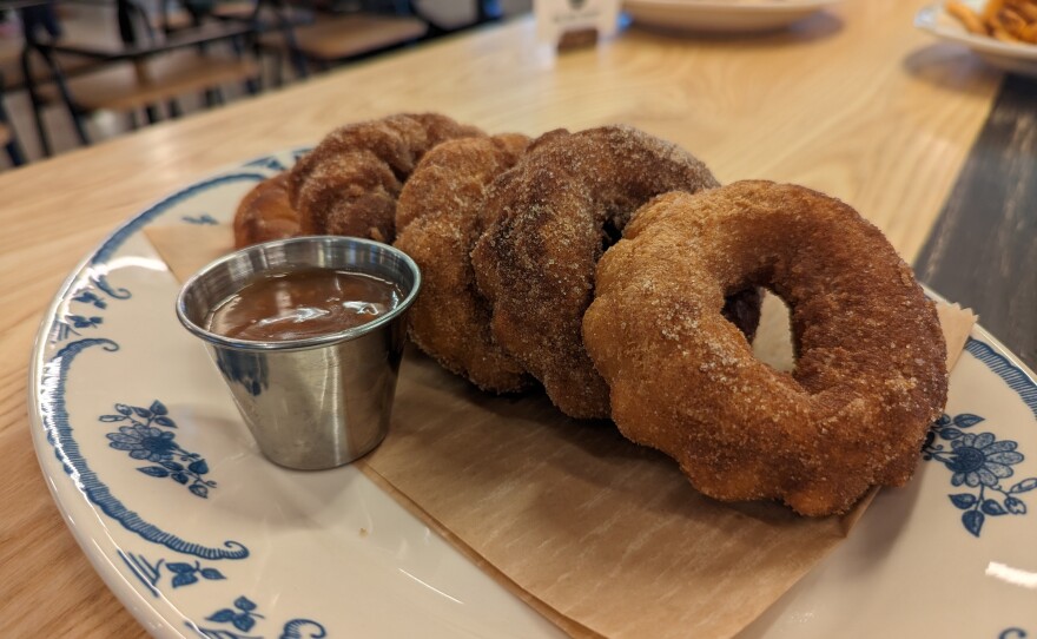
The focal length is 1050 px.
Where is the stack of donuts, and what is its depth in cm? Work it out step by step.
Position in the image: (641, 297)
Endpoints: (299, 162), (936, 409)
Apparent size = √((936 - 299)² + (409 - 162)²) = 683 px
Actual size ≈ 16.8 cm
Distance = focal length · actual size / apparent size = 1050 · 16.8 / 683 = 25.8 cm
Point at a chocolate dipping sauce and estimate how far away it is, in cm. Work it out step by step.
Position in the image: (302, 304)
Endpoints: (205, 321), (401, 292)
Apparent size = √((401 - 205)² + (321 - 292)²) = 198 px
Actual size ≈ 5.2 cm
Distance = focal length · actual size / apparent size = 1050 · 5.2 / 198 = 27.6 cm
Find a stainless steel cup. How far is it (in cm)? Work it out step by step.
Position in the image: (311, 370)
Endpoints: (271, 243), (344, 462)
Apparent size = √((344 - 271)² + (462 - 243)²) = 231 px
Actual size ≈ 5.7 cm
Distance = focal length · actual size / apparent size = 1050 · 5.7 / 231 = 25.9 cm
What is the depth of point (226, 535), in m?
0.24
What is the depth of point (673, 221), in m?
0.26
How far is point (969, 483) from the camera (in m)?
0.24
